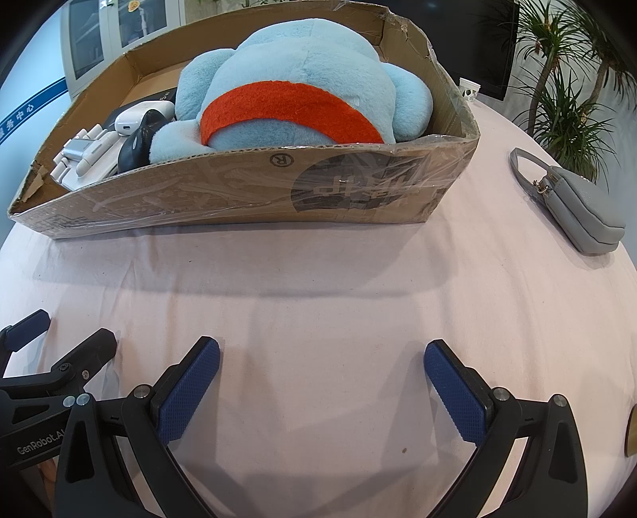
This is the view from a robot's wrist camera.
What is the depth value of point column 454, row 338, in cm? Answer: 11.9 cm.
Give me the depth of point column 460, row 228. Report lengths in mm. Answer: 169 mm.
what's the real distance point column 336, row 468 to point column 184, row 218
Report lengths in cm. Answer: 16.9 cm.
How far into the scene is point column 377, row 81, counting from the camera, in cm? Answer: 10.3 cm.
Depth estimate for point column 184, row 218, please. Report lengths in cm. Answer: 14.5 cm.
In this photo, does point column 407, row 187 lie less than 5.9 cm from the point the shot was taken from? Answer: Nope.
